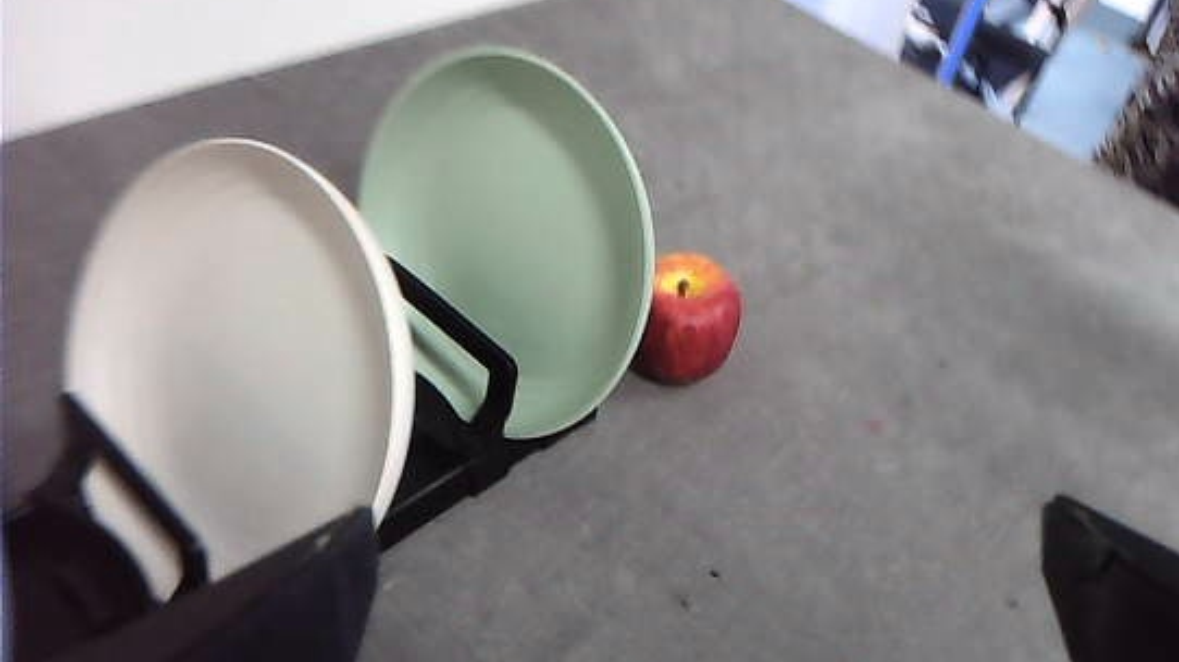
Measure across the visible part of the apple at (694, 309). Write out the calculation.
True size ≈ 7.8 cm
Edges: (678, 383), (706, 258)
Apparent size = √((706 − 678)² + (383 − 258)²) = 128 px
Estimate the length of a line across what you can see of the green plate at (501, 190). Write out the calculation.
True size ≈ 19.4 cm
Edges: (423, 71), (622, 373)
Apparent size = √((622 − 423)² + (373 − 71)²) = 362 px
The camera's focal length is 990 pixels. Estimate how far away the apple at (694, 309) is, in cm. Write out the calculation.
Distance from the camera = focal length × true size / apparent size = 990 × 7.8 / 128 = 60.3 cm
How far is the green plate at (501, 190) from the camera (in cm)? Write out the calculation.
Distance from the camera = focal length × true size / apparent size = 990 × 19.4 / 362 = 53.1 cm
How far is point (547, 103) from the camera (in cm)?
50.1
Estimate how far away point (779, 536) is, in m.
0.543
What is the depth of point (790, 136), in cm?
86.8
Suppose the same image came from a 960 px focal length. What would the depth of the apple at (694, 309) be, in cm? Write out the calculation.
Distance from the camera = focal length × true size / apparent size = 960 × 7.8 / 128 = 58.5 cm
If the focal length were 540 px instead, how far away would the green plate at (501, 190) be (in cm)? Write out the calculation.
Distance from the camera = focal length × true size / apparent size = 540 × 19.4 / 362 = 28.9 cm
